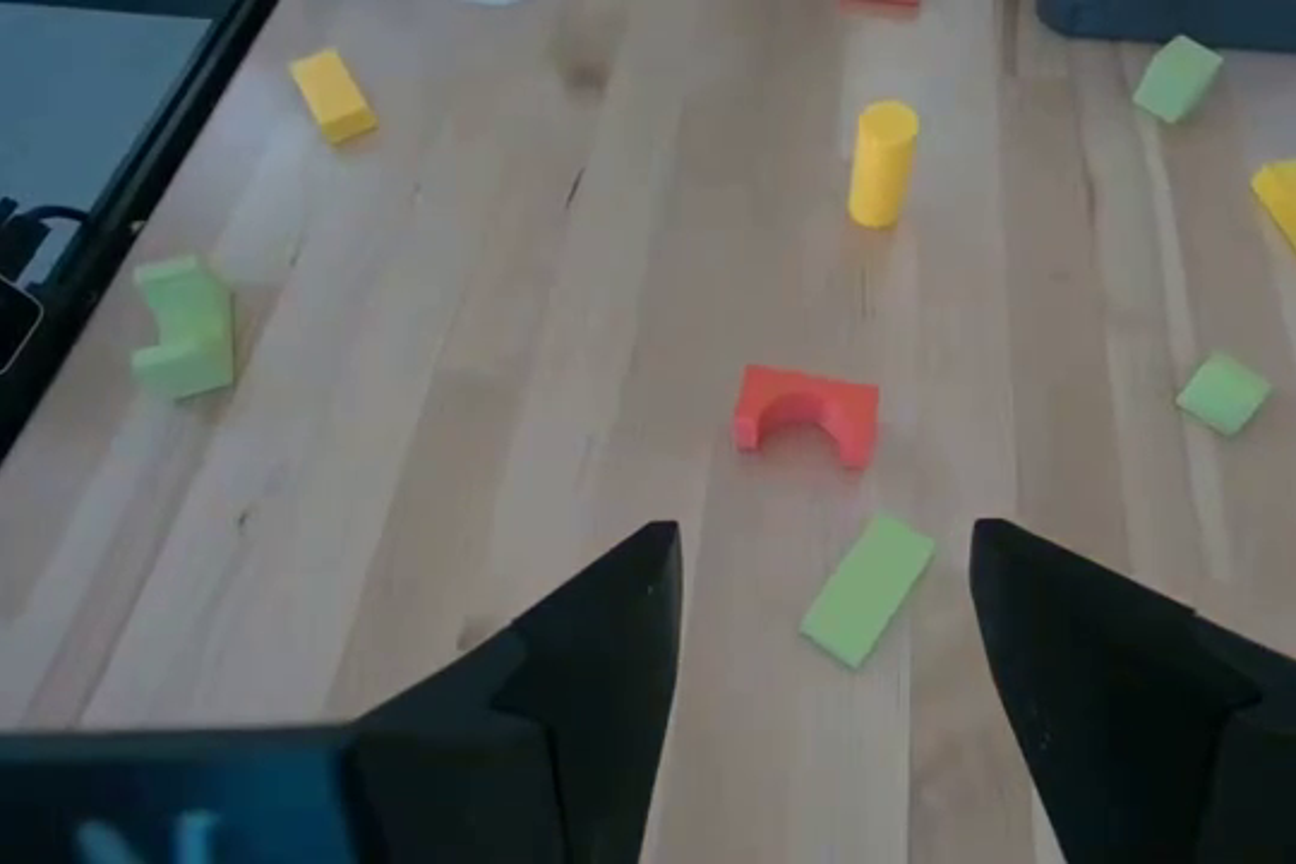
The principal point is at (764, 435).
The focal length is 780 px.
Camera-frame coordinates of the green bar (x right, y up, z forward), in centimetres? (4.4, -6.7, 32.4)
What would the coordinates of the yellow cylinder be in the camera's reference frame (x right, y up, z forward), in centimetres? (6.3, 13.2, 38.8)
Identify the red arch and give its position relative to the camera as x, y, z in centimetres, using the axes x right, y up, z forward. (2.0, 0.8, 35.9)
